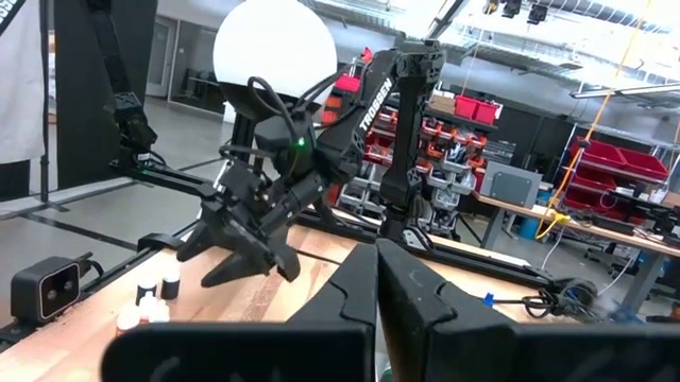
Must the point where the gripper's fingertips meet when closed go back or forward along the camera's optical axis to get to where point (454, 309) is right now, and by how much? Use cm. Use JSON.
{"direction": "back", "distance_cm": 4.6}

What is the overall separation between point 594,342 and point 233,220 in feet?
1.28

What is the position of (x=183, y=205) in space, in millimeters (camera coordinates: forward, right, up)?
(2761, -1270, -97)

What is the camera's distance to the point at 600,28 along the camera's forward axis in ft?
12.79

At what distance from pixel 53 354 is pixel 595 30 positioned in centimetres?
518.0

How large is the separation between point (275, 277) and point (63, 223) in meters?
2.21

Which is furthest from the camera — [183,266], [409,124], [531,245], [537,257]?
[531,245]

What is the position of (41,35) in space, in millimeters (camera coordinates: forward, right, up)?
(2034, -1774, 933)

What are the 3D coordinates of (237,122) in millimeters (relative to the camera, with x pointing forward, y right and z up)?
(694, -210, 142)

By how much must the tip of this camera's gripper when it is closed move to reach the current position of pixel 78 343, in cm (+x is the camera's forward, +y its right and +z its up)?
(20.7, -25.4, -12.0)

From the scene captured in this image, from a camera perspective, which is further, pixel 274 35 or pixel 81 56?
pixel 81 56

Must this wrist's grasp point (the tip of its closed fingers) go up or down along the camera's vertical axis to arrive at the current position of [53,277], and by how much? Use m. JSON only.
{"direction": "down", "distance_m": 0.061}

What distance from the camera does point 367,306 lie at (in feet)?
0.21

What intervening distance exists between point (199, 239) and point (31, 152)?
2416mm

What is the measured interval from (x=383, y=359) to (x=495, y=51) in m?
4.77

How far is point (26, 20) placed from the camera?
1.95 meters

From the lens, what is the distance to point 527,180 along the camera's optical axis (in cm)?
214.6

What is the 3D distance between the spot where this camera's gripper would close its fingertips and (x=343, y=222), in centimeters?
63.6

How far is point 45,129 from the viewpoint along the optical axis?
2.15 metres

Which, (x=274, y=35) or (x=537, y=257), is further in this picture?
(x=537, y=257)

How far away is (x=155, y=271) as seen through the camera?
45.5cm

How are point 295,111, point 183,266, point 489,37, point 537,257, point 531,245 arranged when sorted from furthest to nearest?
1. point 489,37
2. point 531,245
3. point 537,257
4. point 183,266
5. point 295,111

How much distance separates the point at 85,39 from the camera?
7.308 feet

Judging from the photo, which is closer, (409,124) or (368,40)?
(409,124)

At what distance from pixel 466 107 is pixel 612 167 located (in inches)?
93.87

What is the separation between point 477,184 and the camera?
223.6 centimetres

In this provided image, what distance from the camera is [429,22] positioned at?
4.28 meters
